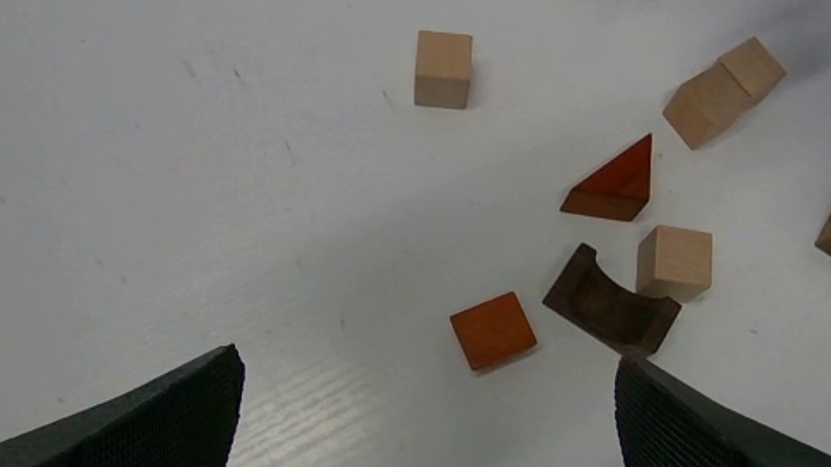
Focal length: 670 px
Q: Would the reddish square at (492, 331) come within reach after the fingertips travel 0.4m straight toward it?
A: yep
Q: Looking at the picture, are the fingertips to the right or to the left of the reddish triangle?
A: left
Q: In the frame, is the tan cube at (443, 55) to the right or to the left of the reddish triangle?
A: left
